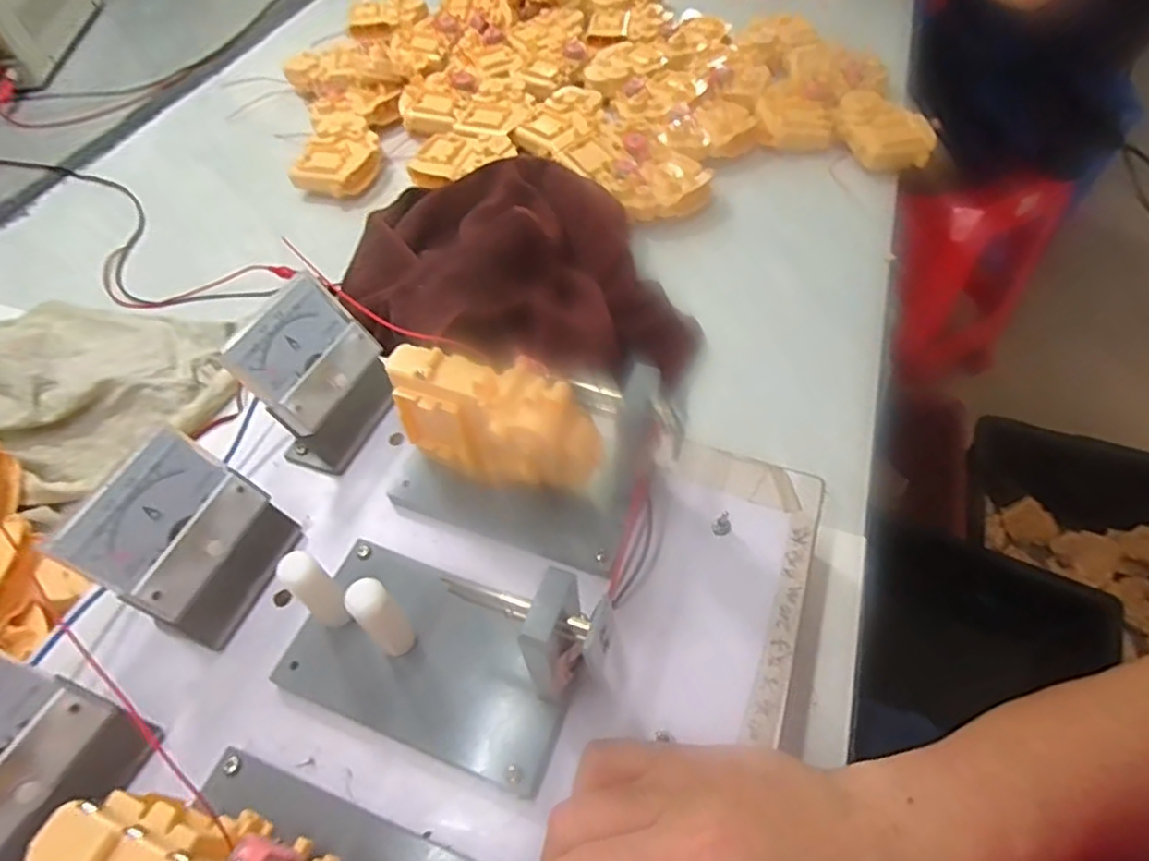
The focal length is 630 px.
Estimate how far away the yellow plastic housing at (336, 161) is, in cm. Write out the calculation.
Edges: (290, 168), (382, 167)
Real size ≈ 8.9 cm
Size in the image = √((382 - 290)² + (168 - 167)²) = 92 px
Distance = focal length × real size / size in the image = 630 × 8.9 / 92 = 60.9 cm
